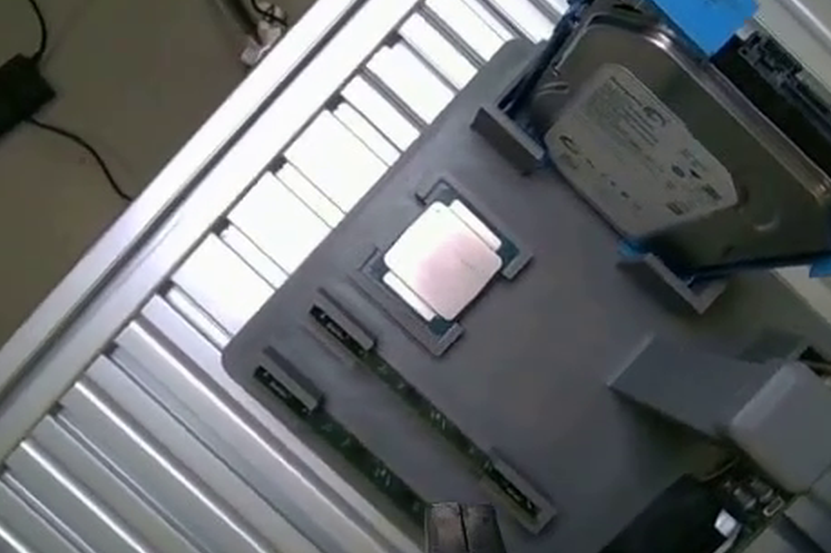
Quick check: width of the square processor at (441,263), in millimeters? approximately 48 millimeters
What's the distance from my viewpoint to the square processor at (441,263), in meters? approximately 0.316 meters
